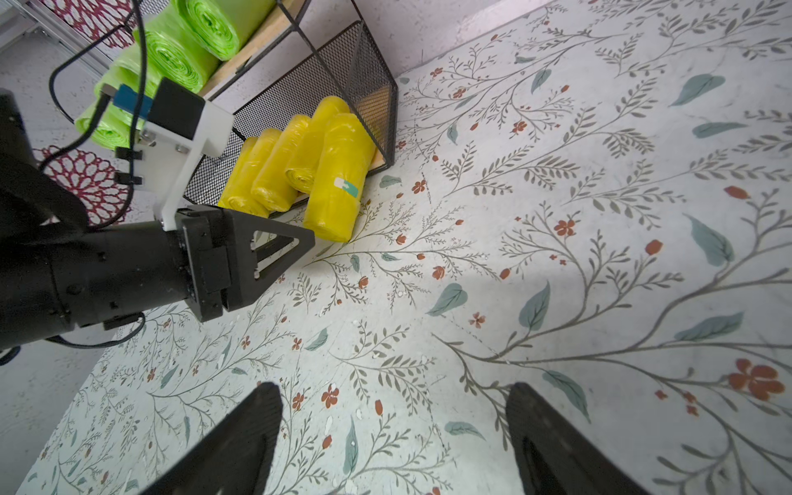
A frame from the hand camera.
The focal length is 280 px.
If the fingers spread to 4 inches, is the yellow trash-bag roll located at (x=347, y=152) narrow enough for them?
Yes.
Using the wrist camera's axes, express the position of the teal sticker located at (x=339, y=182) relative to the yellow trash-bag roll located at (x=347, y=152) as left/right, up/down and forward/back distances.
Left 0.3 inches, down 1.3 inches, back 0.5 inches.
